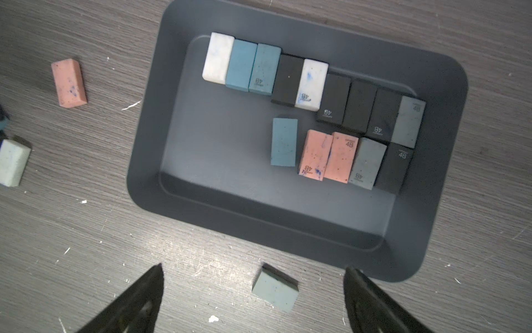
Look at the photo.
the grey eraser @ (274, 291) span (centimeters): 4.5
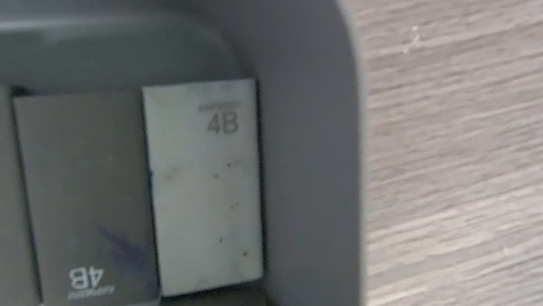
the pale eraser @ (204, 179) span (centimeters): 4.4
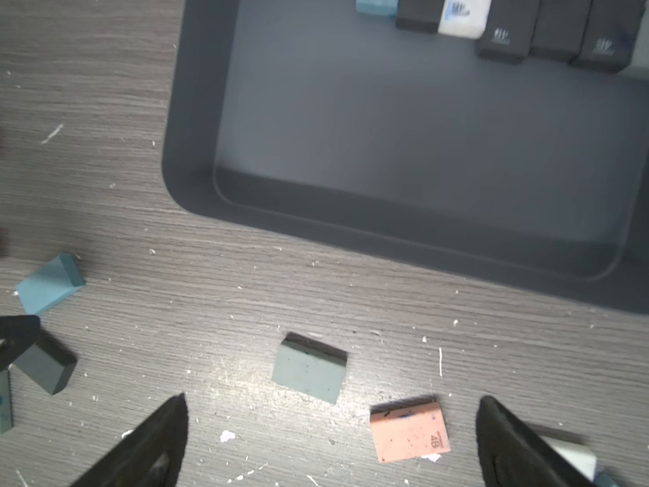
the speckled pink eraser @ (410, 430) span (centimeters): 4.4
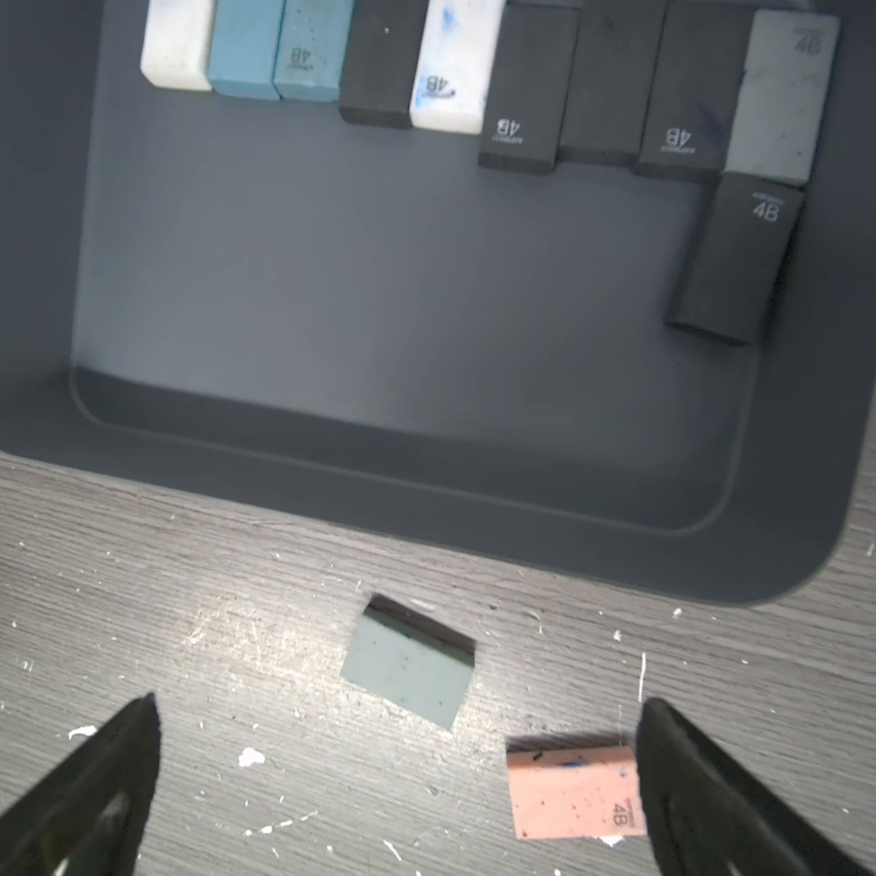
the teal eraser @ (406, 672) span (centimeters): 4.5
